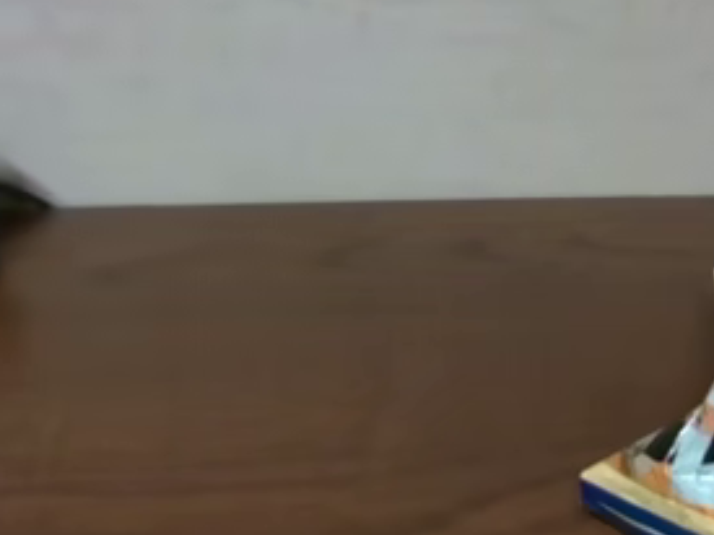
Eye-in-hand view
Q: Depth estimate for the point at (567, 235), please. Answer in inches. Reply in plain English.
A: From the lens, the point at (567, 235) is about 21.4 inches away.
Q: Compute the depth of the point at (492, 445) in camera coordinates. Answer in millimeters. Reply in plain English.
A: The distance from the camera to the point at (492, 445) is 362 millimeters.
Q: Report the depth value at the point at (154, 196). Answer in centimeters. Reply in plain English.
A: In camera coordinates, the point at (154, 196) has a depth of 61.0 centimeters.
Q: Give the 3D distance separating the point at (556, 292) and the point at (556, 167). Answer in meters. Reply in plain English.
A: distance from the point at (556, 292) to the point at (556, 167) is roughly 0.147 meters
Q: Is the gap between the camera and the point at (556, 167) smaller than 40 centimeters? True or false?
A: False.
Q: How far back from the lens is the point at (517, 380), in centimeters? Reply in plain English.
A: Seen from the camera, the point at (517, 380) lies at a depth of 40.5 centimeters.
